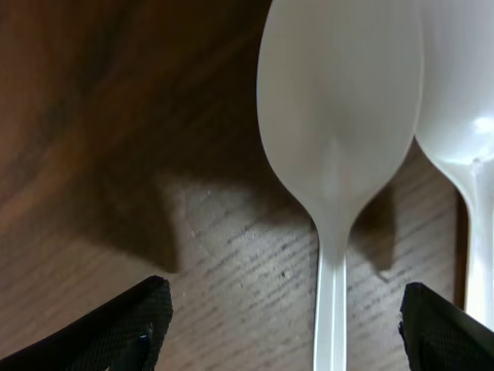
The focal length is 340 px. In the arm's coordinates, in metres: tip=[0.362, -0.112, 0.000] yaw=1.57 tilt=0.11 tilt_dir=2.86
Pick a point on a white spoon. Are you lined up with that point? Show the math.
White spoon: at (491, 37)
Where the gripper would land: (282, 282)
Gap right in the image ≈ 0.050 m
Gap up in the image ≈ 0.071 m
Image right, in the arm's axes = (cos(yaw), sin(yaw)) = (cos(1.57), sin(1.57)) = (0.001, 1.000)
Image up, in the arm's axes = (-sin(yaw), cos(yaw)) = (-1.000, 0.001)
Move = gap right · image right + gap up · image up = 0.050 · (0.001, 1.000) + 0.071 · (-1.000, 0.001) = (-0.071, 0.050) m
Goal = tip + move = (0.362, -0.112) + (-0.071, 0.050) = (0.291, -0.062) m
Distance to move = √((-0.071)² + 0.050²) = 0.087 m
Lined up (within 0.02 m)? 0.087 ≥ 0.02, so no
